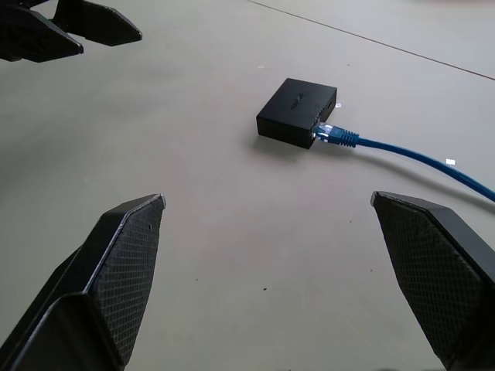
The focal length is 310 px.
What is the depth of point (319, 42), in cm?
31.7
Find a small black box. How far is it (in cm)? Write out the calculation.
Location: (299, 104)
Edge pixels: (268, 102), (326, 119)
Apparent span = √((326 - 268)² + (119 - 102)²) = 60 px
Physical span ≈ 4.7 cm
Distance = focal length · physical span / apparent span = 310 · 4.7 / 60 = 24.3 cm
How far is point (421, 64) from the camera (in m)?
0.266
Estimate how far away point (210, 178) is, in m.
0.227
